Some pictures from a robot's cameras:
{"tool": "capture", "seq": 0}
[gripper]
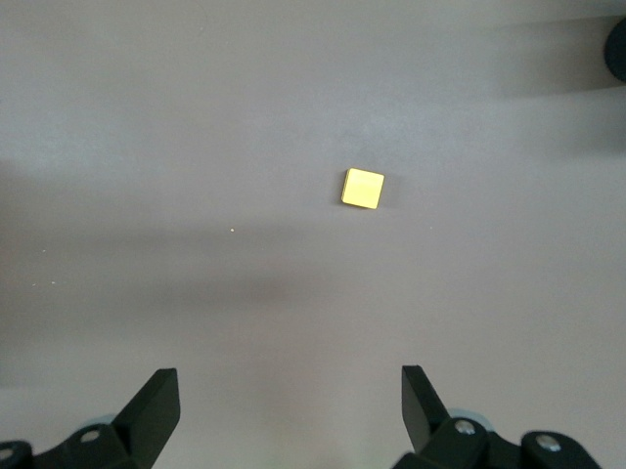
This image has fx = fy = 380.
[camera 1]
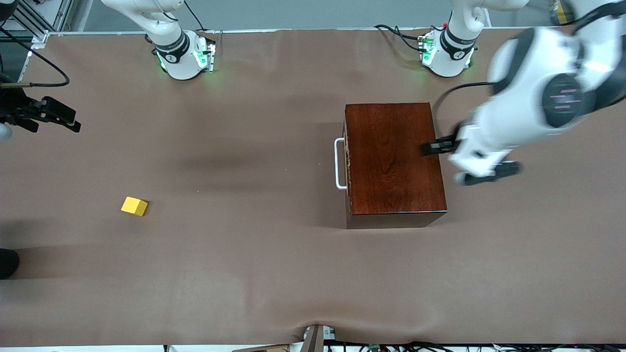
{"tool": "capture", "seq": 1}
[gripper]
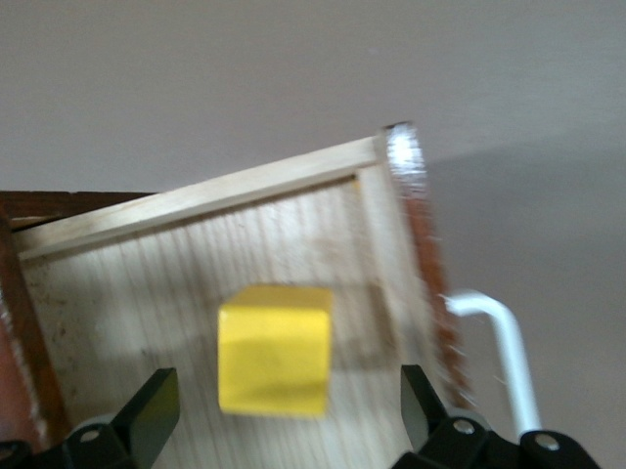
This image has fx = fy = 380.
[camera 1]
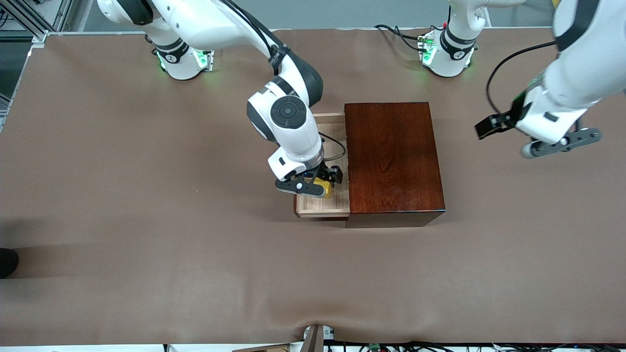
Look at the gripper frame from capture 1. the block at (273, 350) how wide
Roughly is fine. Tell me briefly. The block at (273, 350) is approximately 47 mm in width.
